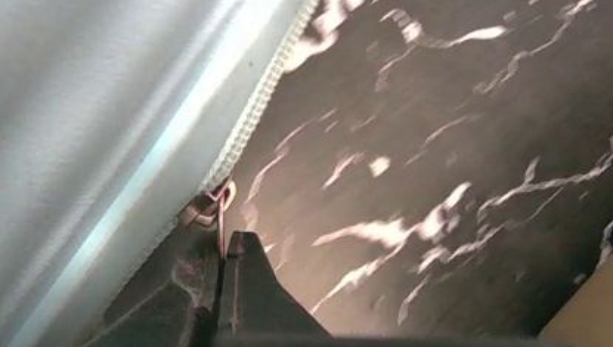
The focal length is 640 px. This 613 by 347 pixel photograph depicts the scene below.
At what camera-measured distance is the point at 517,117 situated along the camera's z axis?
268 mm

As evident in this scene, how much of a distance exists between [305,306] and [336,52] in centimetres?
10.0

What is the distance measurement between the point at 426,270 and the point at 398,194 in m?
0.03

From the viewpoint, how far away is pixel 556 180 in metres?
0.27

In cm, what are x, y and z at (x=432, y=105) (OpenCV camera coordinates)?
(5.0, -2.7, 26.2)

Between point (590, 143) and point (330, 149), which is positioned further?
point (590, 143)

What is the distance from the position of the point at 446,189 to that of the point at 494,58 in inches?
2.34

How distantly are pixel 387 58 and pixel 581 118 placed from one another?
8.5 centimetres

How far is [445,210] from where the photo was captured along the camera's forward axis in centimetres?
25.6

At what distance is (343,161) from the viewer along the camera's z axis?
0.824 feet

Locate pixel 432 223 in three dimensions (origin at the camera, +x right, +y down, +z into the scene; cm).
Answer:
(4.8, 2.0, 25.4)

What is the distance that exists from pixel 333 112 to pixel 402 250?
0.196 feet

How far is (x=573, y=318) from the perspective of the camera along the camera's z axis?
232 millimetres

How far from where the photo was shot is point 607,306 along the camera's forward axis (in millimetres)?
222

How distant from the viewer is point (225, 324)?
0.09 m

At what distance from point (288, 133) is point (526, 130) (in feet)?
0.32

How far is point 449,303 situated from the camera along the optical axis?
0.823 feet

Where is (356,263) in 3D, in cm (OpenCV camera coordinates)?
(1.9, 3.4, 24.6)

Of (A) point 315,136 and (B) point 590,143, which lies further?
(B) point 590,143

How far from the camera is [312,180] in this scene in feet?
0.81
